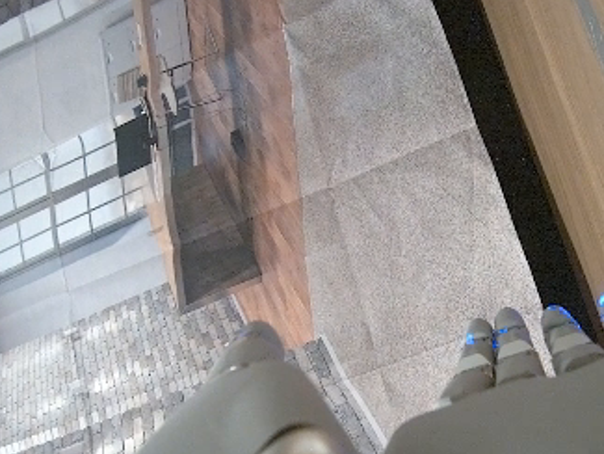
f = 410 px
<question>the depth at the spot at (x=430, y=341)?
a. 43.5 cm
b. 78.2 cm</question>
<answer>a. 43.5 cm</answer>
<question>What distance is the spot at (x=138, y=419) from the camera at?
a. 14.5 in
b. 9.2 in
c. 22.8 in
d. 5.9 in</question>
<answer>c. 22.8 in</answer>
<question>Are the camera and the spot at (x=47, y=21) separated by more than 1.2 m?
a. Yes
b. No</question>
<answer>b. No</answer>
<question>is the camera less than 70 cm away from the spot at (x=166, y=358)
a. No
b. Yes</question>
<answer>b. Yes</answer>
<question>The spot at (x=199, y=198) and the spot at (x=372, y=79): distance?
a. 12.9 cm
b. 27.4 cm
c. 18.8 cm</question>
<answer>b. 27.4 cm</answer>
